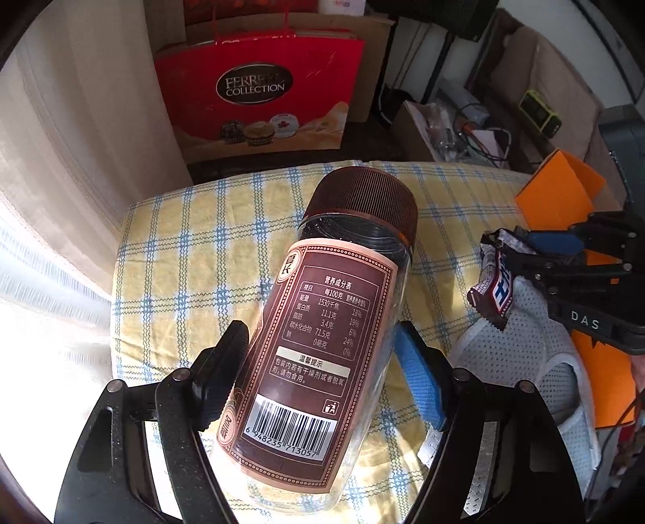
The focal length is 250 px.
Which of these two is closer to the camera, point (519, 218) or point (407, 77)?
point (519, 218)

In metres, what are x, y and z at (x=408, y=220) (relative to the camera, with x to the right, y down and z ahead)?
(0.043, -0.020, 0.116)

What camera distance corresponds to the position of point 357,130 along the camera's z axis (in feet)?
1.59

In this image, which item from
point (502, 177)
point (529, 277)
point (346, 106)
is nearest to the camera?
point (529, 277)

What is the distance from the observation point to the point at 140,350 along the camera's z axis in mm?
126

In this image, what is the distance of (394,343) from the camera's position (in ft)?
0.33

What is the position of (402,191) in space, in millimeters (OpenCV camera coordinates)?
(42, -37, 121)

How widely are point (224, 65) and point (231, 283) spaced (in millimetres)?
299

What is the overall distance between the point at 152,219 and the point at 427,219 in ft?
0.73

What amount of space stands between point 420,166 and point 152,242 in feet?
0.80

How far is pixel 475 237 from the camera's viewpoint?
7.49 inches

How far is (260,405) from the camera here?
0.07m

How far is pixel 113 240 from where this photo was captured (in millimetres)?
153

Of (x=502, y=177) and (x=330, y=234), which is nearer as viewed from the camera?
(x=330, y=234)

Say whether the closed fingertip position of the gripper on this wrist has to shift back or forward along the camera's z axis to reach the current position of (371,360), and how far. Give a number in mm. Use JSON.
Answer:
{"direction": "back", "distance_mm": 47}

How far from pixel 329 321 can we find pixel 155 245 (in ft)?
0.49

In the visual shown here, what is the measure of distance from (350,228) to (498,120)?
75.3 cm

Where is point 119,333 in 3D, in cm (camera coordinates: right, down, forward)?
(-14.1, 5.0, 12.8)

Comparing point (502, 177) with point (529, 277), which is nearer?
point (529, 277)

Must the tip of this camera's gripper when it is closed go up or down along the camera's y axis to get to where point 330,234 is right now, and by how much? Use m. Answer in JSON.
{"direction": "up", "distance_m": 0.046}

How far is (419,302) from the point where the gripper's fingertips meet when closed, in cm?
7.4

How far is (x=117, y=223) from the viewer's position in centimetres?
16.4

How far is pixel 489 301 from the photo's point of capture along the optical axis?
0.14 meters

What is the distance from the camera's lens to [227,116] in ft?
1.05

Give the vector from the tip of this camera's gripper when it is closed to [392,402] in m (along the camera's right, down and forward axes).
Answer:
(0.044, 0.051, 0.000)

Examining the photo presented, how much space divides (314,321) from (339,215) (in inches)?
1.87

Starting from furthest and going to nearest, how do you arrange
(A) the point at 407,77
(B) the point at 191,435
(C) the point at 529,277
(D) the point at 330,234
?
(A) the point at 407,77, (C) the point at 529,277, (D) the point at 330,234, (B) the point at 191,435
